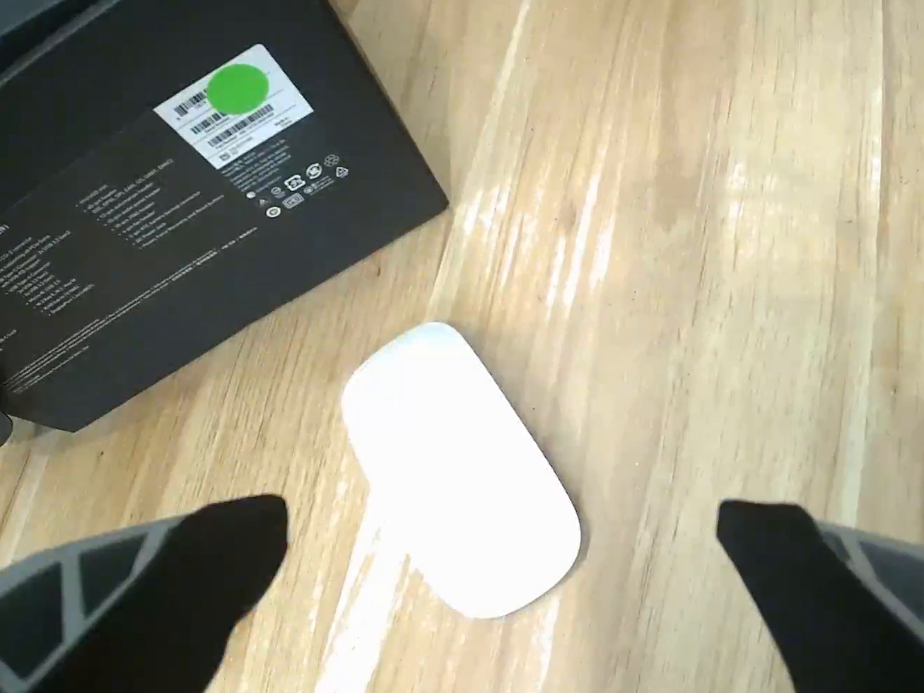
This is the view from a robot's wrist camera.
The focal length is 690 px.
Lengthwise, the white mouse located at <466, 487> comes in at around 11.2 cm.
